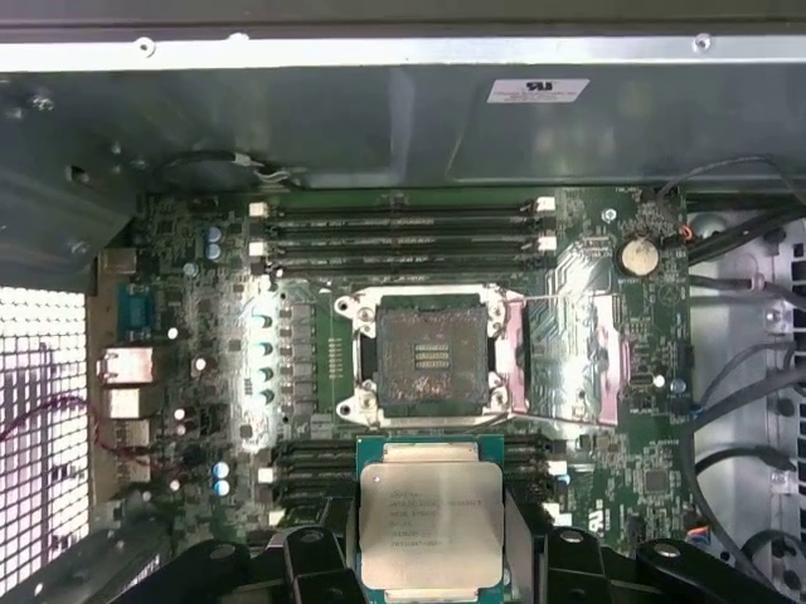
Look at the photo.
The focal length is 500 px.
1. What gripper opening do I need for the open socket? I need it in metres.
approximately 0.086 meters
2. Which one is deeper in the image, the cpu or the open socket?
the open socket
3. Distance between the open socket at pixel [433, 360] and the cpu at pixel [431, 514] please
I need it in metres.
approximately 0.128 meters
